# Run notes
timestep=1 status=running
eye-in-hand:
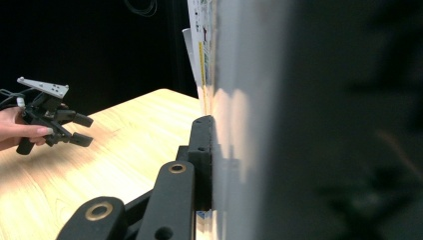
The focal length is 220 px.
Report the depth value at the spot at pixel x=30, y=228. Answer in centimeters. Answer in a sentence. The camera is separated from the spot at pixel x=30, y=228 by 33.2 cm.
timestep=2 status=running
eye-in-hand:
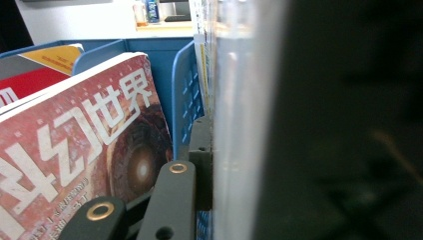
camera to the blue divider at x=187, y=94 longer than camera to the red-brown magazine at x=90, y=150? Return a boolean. True
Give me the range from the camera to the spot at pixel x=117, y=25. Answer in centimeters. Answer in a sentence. The spot at pixel x=117, y=25 lies at roughly 139.4 cm from the camera.
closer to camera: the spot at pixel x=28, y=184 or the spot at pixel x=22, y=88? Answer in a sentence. Of the spot at pixel x=28, y=184 and the spot at pixel x=22, y=88, nearest the camera position is the spot at pixel x=28, y=184.
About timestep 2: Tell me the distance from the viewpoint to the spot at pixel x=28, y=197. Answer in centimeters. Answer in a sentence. The distance from the camera to the spot at pixel x=28, y=197 comes out to 11.8 cm.
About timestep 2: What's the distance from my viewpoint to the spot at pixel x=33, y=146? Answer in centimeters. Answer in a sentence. Relative to the camera, the spot at pixel x=33, y=146 sits at a depth of 12.3 cm.
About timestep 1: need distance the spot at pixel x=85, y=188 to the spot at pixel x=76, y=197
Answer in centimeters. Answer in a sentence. Between the spot at pixel x=85, y=188 and the spot at pixel x=76, y=197, the distance is 2.2 cm.
